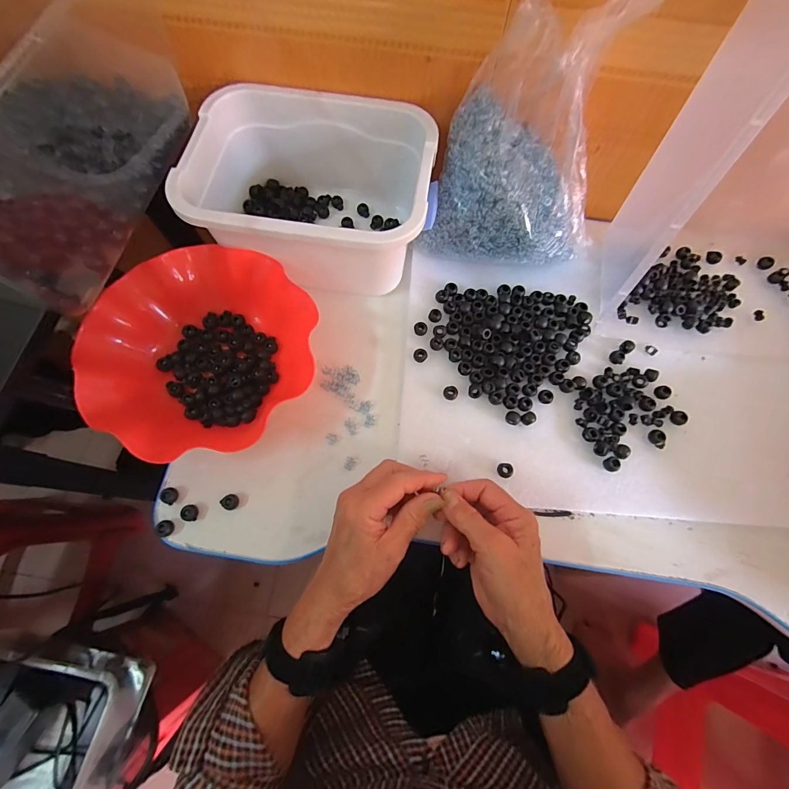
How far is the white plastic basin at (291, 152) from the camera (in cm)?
42.7
